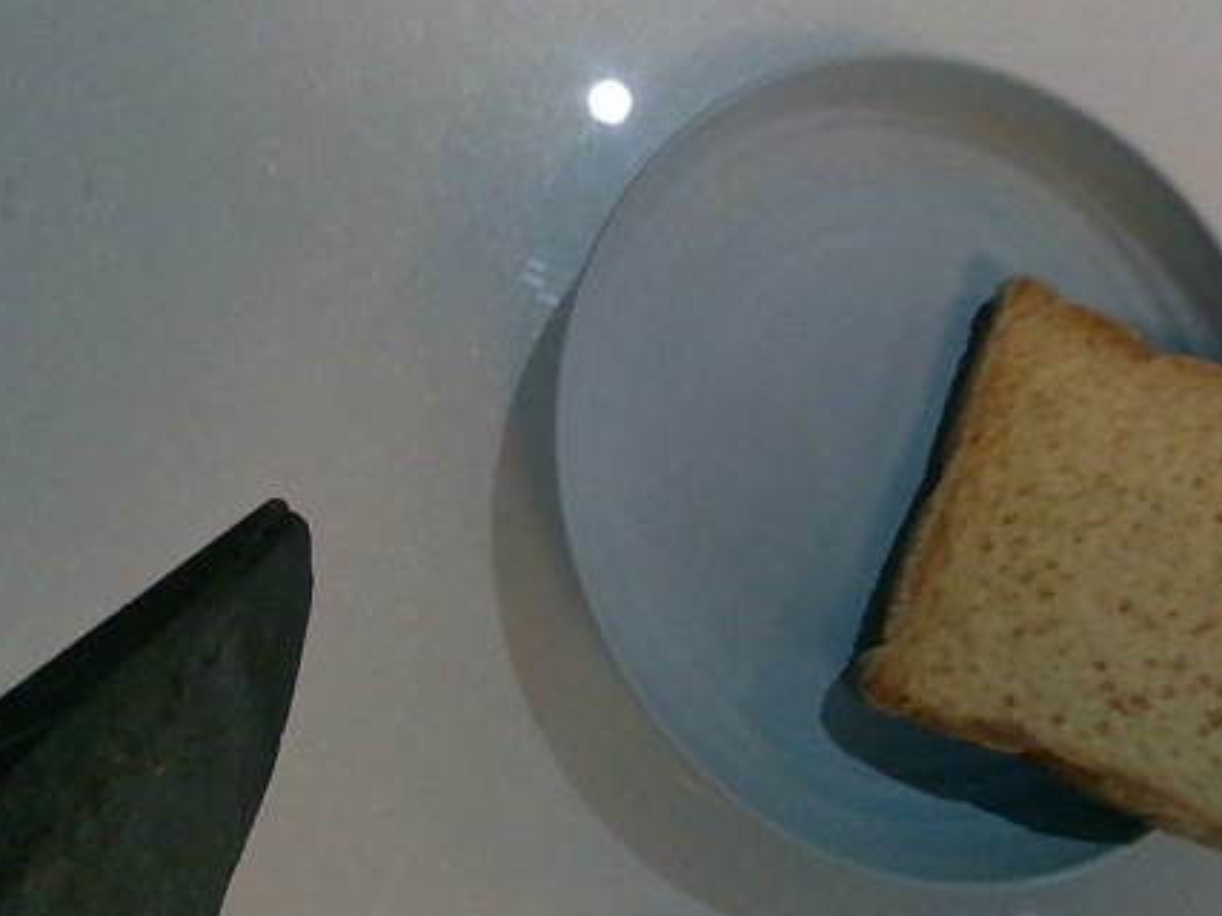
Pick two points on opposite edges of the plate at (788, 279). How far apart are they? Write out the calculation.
Actual size ≈ 19.6 cm
Edges: (784, 830), (994, 71)
Size in the image = sqrt((994 - 784)^2 + (830 - 71)^2) = 788 px
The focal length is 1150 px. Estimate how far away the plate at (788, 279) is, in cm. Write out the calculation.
Distance = focal length * actual size / size in the image = 1150 * 19.6 / 788 = 28.6 cm
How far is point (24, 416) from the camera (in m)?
0.251
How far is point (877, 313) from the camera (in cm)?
29.9
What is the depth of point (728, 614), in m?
0.269
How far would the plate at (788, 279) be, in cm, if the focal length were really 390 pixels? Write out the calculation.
Distance = focal length * actual size / size in the image = 390 * 19.6 / 788 = 9.7 cm
